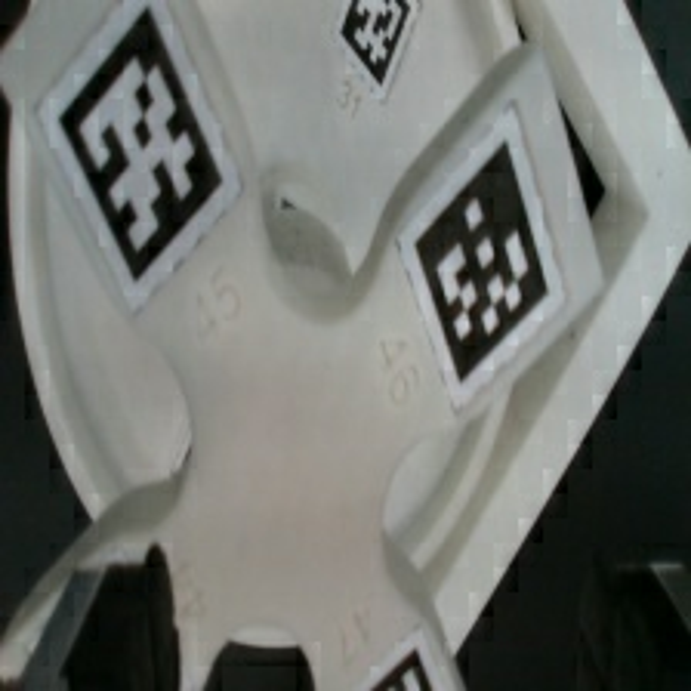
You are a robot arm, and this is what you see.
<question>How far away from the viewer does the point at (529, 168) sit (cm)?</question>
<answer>Approx. 9.2cm</answer>
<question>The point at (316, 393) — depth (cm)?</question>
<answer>Approx. 9.7cm</answer>
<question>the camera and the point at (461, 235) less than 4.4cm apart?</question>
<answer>No</answer>
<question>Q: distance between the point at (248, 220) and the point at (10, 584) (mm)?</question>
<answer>Approx. 204mm</answer>
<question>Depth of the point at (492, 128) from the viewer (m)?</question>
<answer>Approx. 0.090m</answer>
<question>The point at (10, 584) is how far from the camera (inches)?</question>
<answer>Approx. 8.7in</answer>
